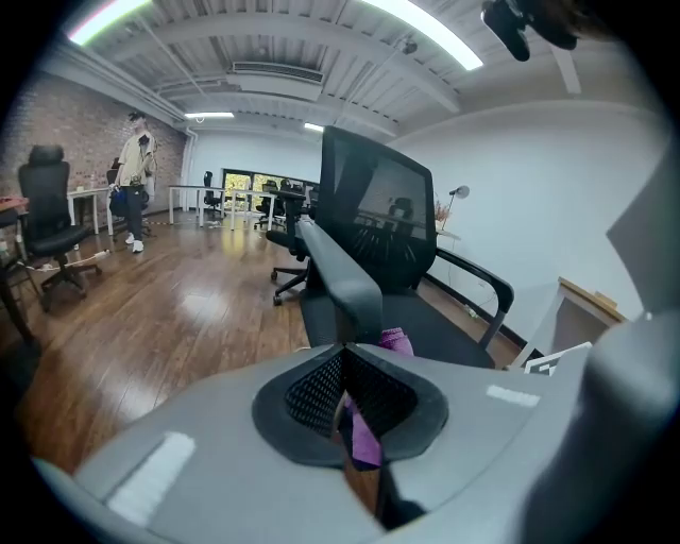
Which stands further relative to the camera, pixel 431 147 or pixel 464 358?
pixel 431 147

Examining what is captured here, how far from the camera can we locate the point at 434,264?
88.59 inches

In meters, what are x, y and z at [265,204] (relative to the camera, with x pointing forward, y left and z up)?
(3.246, 1.677, 1.386)

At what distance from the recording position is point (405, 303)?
53.3 cm

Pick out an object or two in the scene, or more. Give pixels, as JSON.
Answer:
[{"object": "armrest", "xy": [346, 281]}, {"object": "person", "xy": [132, 171]}]

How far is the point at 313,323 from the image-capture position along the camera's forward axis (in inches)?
14.22

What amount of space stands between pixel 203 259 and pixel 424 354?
1933mm

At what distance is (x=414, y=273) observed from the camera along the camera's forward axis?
594 mm

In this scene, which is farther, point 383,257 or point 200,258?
point 200,258

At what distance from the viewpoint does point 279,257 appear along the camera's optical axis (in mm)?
1884

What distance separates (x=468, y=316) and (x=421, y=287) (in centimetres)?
67.6

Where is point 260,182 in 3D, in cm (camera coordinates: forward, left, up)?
(417.5, 237.4, 252.4)

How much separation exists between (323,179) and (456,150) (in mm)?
2734

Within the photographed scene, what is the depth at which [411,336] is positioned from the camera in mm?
379

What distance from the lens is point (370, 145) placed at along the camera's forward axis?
475 mm

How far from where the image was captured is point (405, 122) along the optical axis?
2.613m

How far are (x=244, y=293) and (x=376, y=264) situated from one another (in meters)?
1.005

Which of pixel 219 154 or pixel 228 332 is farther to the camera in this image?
pixel 219 154
